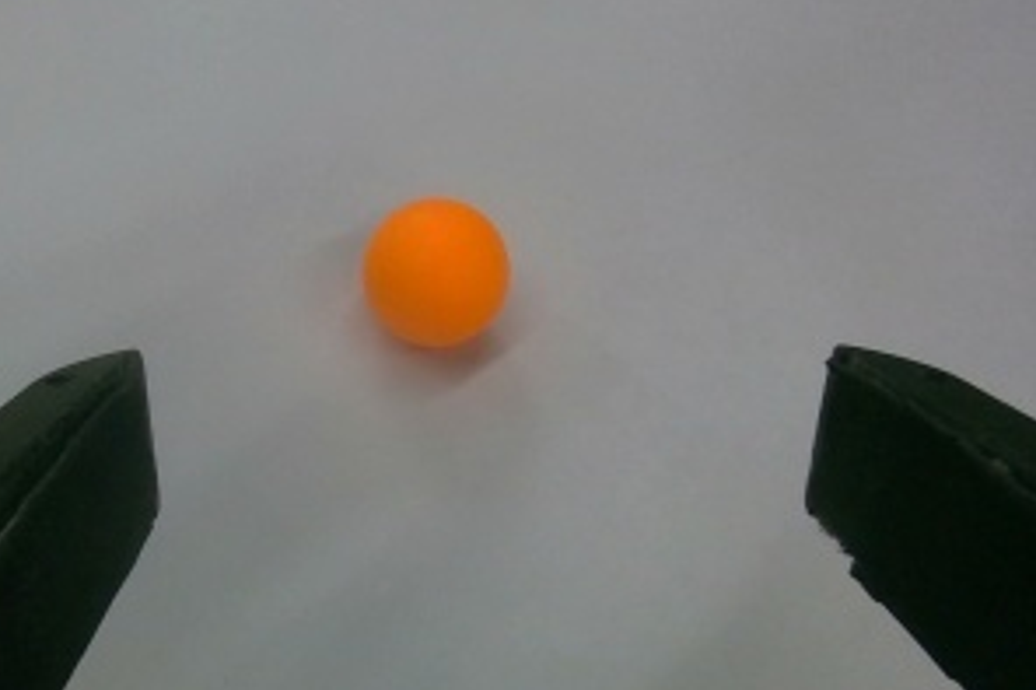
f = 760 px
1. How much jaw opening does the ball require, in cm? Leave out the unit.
3.9
